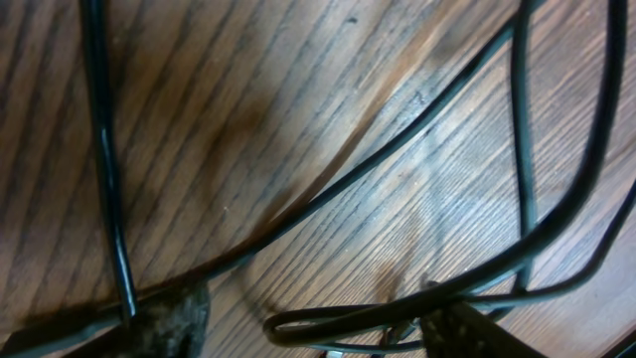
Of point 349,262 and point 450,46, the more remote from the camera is point 349,262.
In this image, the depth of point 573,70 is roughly 13 cm.
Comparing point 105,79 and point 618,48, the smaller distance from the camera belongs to point 105,79.
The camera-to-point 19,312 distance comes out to 11 cm.
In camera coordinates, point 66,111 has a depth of 9 cm.
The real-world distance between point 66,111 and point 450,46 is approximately 12 cm.
